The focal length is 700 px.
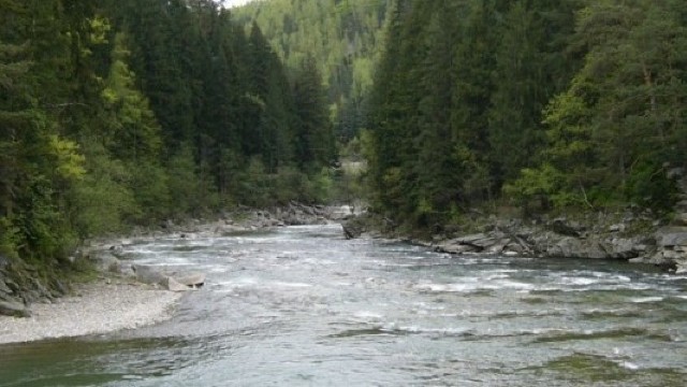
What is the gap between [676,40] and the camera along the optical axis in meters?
32.8

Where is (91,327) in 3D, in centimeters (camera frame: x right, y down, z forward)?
(-695, 369, 1933)

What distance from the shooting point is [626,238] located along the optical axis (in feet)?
113

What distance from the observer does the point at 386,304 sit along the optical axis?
23109 millimetres

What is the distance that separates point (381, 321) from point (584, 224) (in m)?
21.4

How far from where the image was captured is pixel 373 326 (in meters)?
19.5

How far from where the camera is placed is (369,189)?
62719mm

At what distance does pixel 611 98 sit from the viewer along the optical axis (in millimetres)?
37219

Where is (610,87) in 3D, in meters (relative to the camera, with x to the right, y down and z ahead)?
(14.42, -5.72, 37.84)

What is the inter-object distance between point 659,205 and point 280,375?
26675 mm

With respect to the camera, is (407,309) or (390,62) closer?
(407,309)

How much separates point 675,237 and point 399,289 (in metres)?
13.8

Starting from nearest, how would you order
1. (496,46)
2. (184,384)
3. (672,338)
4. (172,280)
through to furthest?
(184,384) → (672,338) → (172,280) → (496,46)

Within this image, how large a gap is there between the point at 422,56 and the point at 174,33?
34.4 m

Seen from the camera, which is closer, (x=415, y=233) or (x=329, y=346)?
(x=329, y=346)

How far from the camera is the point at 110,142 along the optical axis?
159 feet

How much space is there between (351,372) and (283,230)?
50.9 meters

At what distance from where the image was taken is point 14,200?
22922 mm

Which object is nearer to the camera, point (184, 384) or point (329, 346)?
point (184, 384)

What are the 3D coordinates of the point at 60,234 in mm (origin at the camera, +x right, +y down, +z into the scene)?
(-10051, 1469, 24875)

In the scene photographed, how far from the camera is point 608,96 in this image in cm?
3778

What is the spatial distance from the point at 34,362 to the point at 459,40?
1587 inches

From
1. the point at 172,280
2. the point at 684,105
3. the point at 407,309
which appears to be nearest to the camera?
the point at 407,309
